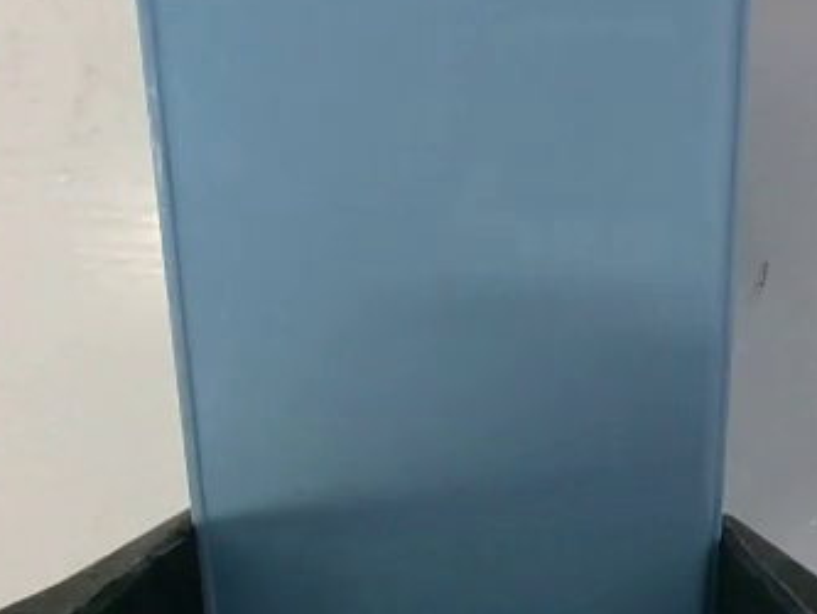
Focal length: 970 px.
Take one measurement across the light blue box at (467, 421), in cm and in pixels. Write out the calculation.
Real size ≈ 6.9 cm
Opposite edges: (186, 423), (726, 420)
Apparent size = √((726 − 186)² + (423 − 420)²) = 540 px
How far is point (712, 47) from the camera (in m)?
0.108
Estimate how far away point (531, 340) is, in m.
0.118
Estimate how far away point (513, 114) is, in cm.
11.0
